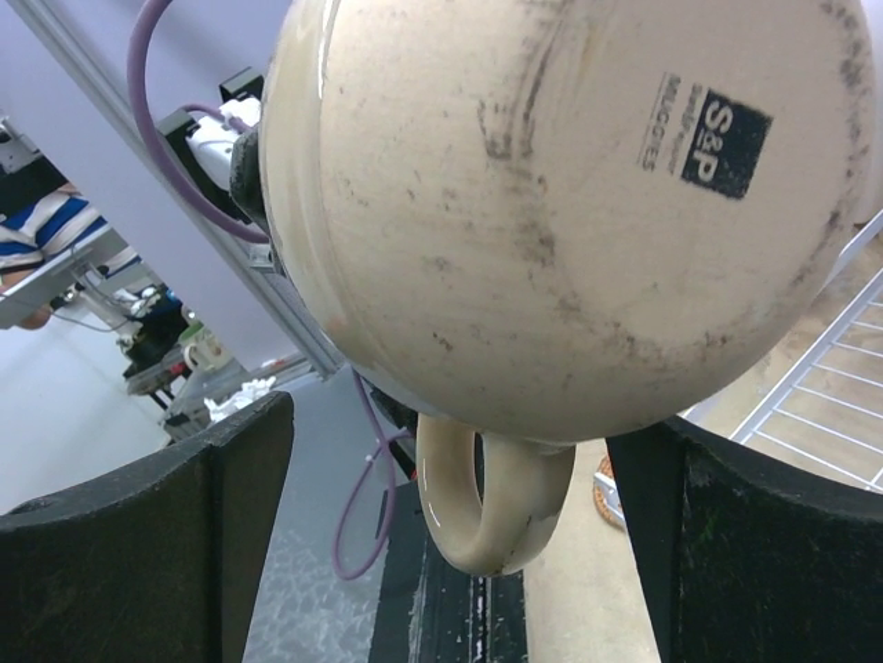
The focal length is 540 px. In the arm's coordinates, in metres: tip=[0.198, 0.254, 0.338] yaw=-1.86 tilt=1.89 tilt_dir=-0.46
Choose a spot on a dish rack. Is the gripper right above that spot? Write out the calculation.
Dish rack: pixel (817, 421)
Going straight down, the gripper lands: below the picture
Offset right in the picture: about 0.171 m
Offset up in the picture: about 0.224 m
Picture right, in the arm's axes = (cos(yaw), sin(yaw)) = (cos(-1.86), sin(-1.86)) = (-0.285, -0.958)
Picture up, in the arm's axes = (-sin(yaw), cos(yaw)) = (0.958, -0.285)
Move = offset right * picture right + offset up * picture up = 0.171 * (-0.285, -0.958) + 0.224 * (0.958, -0.285) = (0.166, -0.228) m
Goal = tip + move = (0.198, 0.254) + (0.166, -0.228) = (0.364, 0.026) m
Length of the move = sqrt(0.166^2 + (-0.228)^2) = 0.282 m
Lined up (within 0.02 m)? 0.282 >= 0.02, so no
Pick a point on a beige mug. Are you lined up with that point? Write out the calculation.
Beige mug: pixel (556, 213)
Going straight down, the gripper lands: below the picture
Offset right in the picture: about 0.046 m
Offset up in the picture: about -0.058 m, ignoring height (the point only appears above the landing spot because of the viewpoint)
Picture right, in the arm's axes = (cos(yaw), sin(yaw)) = (cos(-1.86), sin(-1.86)) = (-0.285, -0.958)
Picture up, in the arm's axes = (-sin(yaw), cos(yaw)) = (0.958, -0.285)
Move = offset right * picture right + offset up * picture up = 0.046 * (-0.285, -0.958) + (-0.058) * (0.958, -0.285) = (-0.069, -0.028) m
Goal = tip + move = (0.198, 0.254) + (-0.069, -0.028) = (0.129, 0.226) m
Length of the move = sqrt((-0.069)^2 + (-0.028)^2) = 0.074 m
Lined up (within 0.02 m)? 0.074 >= 0.02, so no
